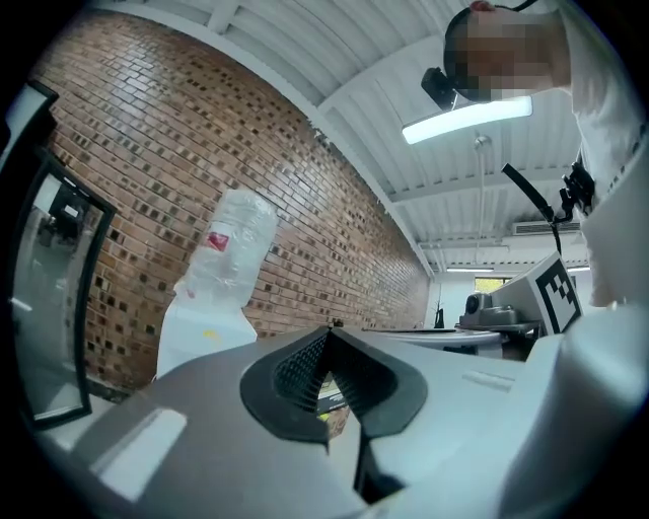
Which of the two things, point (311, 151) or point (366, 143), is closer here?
point (311, 151)

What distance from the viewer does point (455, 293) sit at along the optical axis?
11.592 ft

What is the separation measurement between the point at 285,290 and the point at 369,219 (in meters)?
1.24

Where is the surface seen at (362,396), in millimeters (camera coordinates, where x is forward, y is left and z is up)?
(71, -21, -84)

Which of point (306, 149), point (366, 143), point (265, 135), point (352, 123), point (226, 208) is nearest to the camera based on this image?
point (226, 208)

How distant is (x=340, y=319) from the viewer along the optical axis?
1336mm

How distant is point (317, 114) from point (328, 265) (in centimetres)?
144.1

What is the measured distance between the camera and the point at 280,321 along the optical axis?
935mm

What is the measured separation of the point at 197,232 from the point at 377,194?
191.9 cm

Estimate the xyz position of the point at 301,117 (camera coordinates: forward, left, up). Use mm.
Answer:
(1033, 216, 1197)

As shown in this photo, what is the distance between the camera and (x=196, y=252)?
1.371ft

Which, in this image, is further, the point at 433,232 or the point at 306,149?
the point at 433,232

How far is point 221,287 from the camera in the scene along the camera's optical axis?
16.48 inches

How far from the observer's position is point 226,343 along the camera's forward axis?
377 millimetres

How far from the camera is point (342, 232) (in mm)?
1359

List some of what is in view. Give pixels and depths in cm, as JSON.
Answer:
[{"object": "dispenser", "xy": [203, 341], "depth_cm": 33.1}]

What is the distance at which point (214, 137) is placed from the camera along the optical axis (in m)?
0.62

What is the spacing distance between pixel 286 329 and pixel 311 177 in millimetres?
1143
